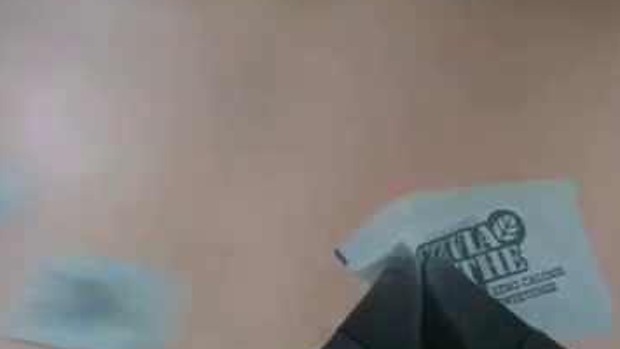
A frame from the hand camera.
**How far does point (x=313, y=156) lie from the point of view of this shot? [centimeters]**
I'd say 22.8 cm.

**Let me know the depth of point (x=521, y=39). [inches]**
I'd estimate 9.3 in.

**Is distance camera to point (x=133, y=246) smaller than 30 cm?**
yes

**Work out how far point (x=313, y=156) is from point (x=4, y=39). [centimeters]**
That's roughly 21.0 cm.

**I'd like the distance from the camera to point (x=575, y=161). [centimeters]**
Roughly 19.7 cm from the viewpoint.

